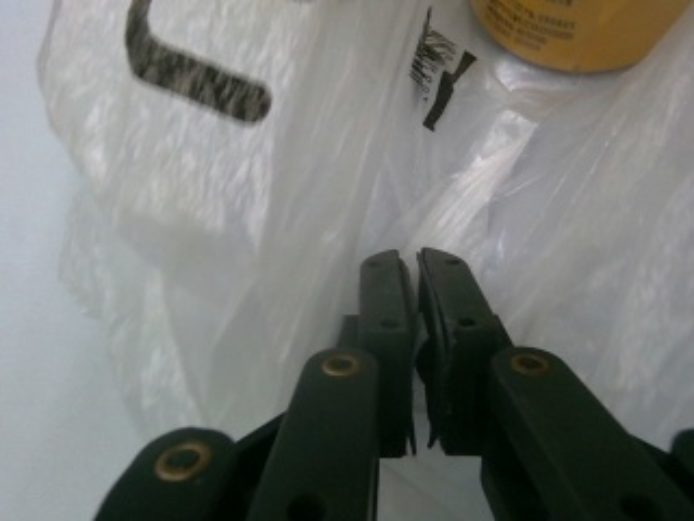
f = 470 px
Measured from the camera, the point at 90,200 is 13.3 centimetres away.
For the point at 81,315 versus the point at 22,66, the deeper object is the point at 22,66.
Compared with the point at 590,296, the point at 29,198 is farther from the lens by 4.2 centimetres.
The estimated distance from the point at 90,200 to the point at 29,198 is 2.8 centimetres.
